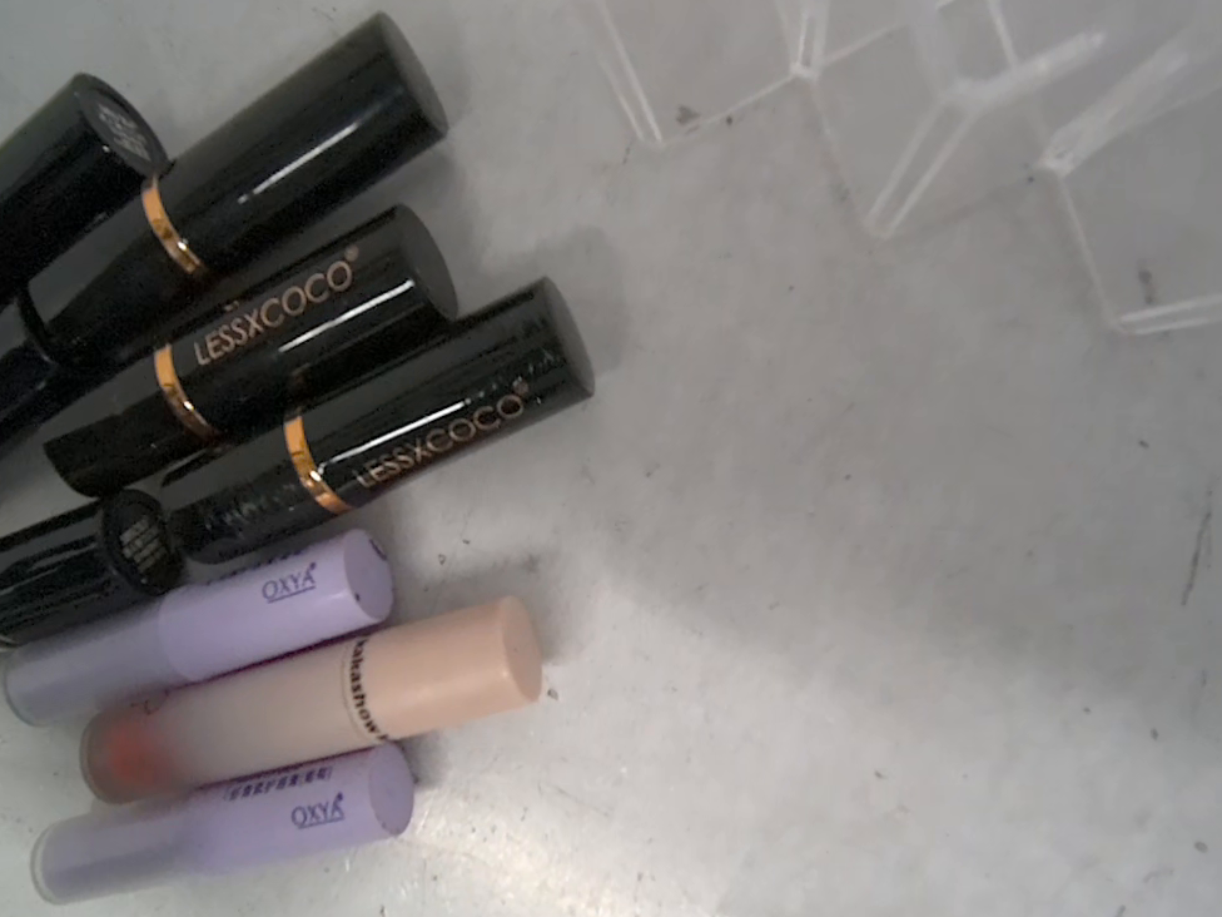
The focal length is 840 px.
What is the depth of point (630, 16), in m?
0.140
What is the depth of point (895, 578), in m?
0.142
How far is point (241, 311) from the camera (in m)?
0.145
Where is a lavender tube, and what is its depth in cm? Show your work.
Position in the image: (318, 594)
Opposite edges: (183, 589), (212, 676)
Span in pixels = √((212 − 183)² + (676 − 589)²) = 92 px
Real span ≈ 1.7 cm
Distance from the camera = focal length × real span / span in pixels = 840 × 1.7 / 92 = 15.5 cm
